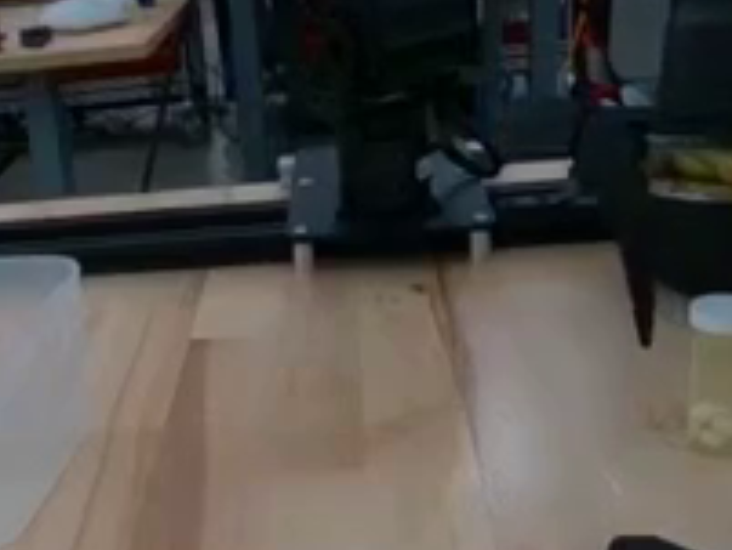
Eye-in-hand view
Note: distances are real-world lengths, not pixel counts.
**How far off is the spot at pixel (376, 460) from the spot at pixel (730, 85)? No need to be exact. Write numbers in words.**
twenty centimetres

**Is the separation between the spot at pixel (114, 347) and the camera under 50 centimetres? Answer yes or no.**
no

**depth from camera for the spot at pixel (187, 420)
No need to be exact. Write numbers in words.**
fifty-five centimetres

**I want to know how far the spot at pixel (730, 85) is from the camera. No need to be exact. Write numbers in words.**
forty-six centimetres

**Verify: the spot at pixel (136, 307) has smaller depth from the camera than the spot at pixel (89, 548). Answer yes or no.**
no

